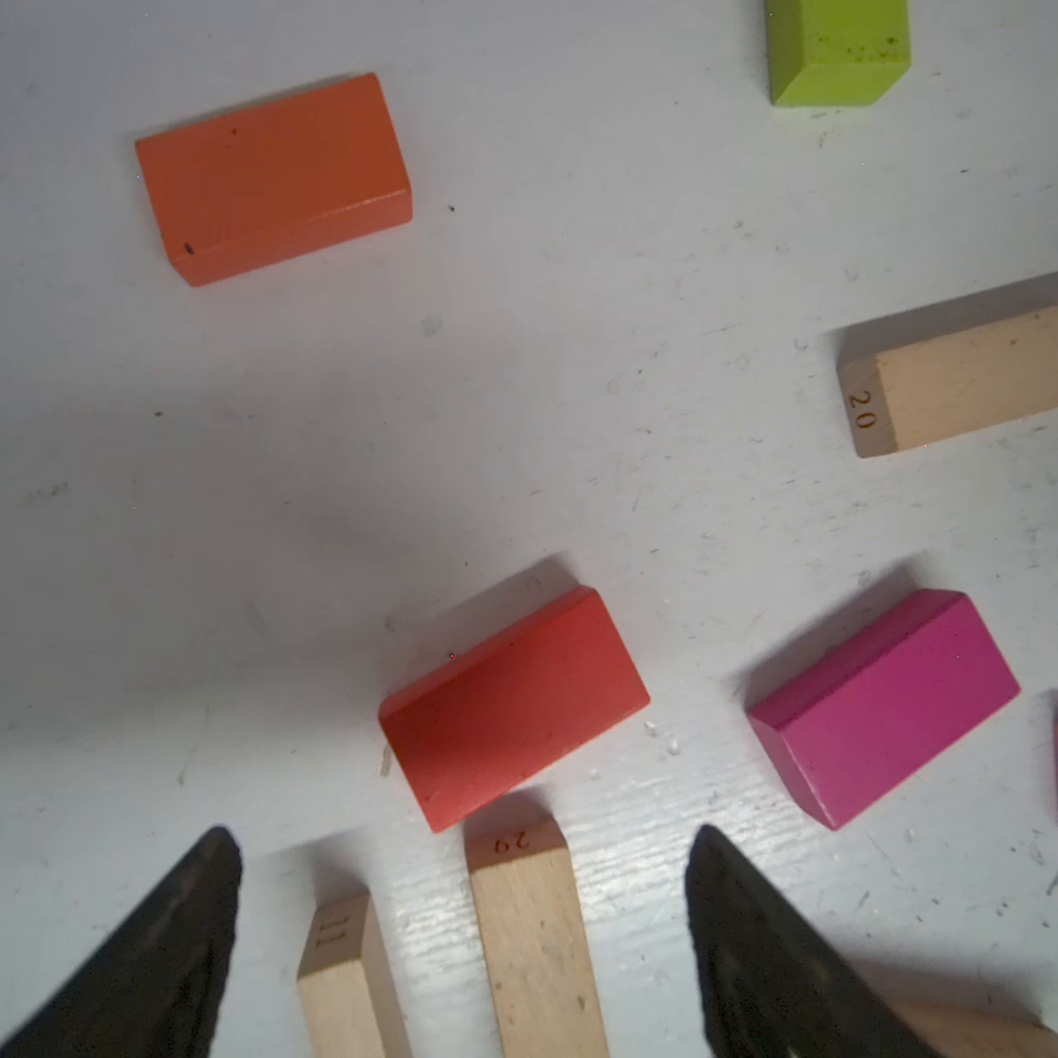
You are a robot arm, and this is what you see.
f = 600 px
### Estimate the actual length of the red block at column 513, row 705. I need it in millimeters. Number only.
60

